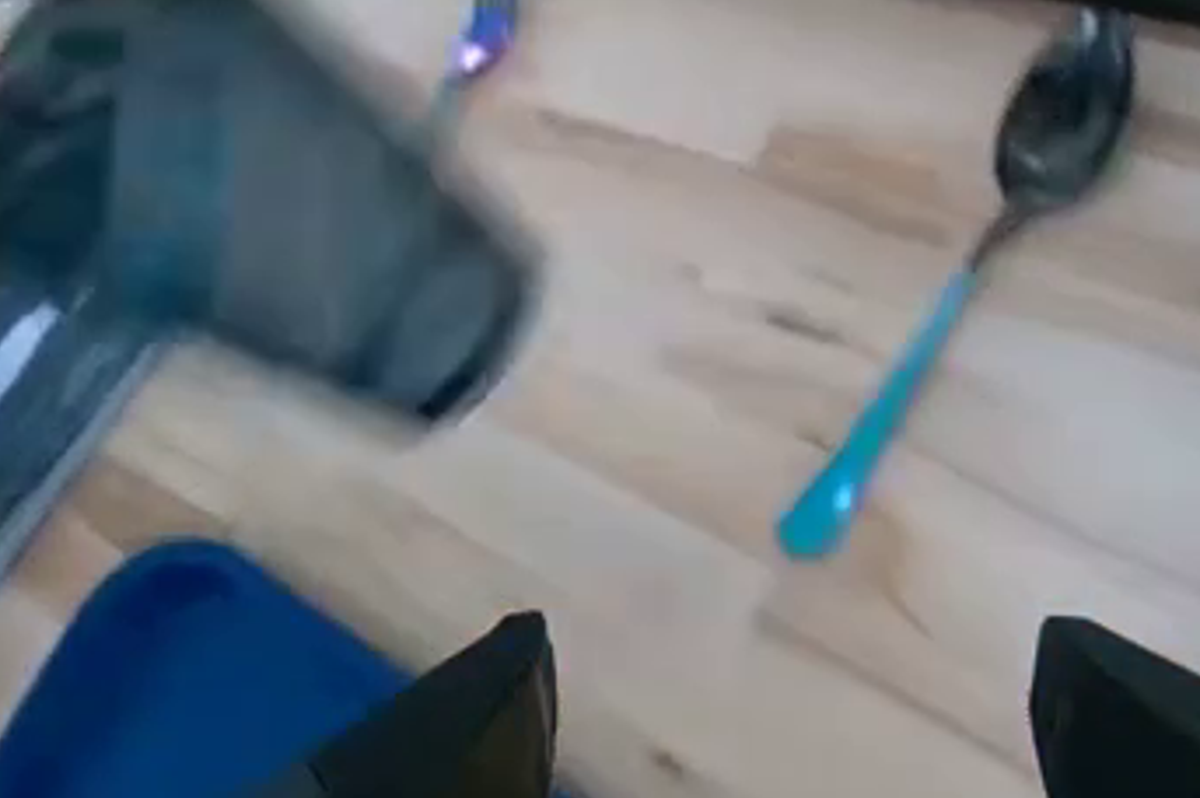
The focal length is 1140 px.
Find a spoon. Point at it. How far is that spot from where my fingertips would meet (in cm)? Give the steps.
Where the fingertips would meet: pixel (812, 675), depth ≈ 10.9 cm
Spoon: pixel (1068, 117), depth ≈ 37.5 cm
Forward = object depth - fingertip depth = 37.5 - 10.9 = 26.6 cm
Right of the fingertips ≈ 11.1 cm
Down from the fingertips ≈ -13.9 cm
Straight-line distance = √(forward² + right² + down²) = √(26.6² + 11.1² + (-13.9)²) = 32.0 cm
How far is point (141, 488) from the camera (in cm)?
52.9
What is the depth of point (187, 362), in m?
0.55
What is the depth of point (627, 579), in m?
0.41
